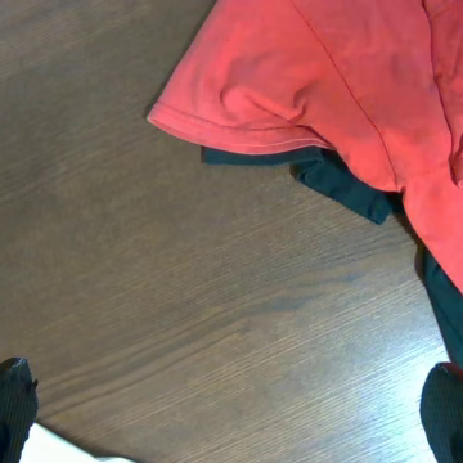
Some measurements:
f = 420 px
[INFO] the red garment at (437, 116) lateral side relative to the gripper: right
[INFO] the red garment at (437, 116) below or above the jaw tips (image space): above
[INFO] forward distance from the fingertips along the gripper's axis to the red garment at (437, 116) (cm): 26.2
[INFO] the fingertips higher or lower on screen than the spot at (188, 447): higher
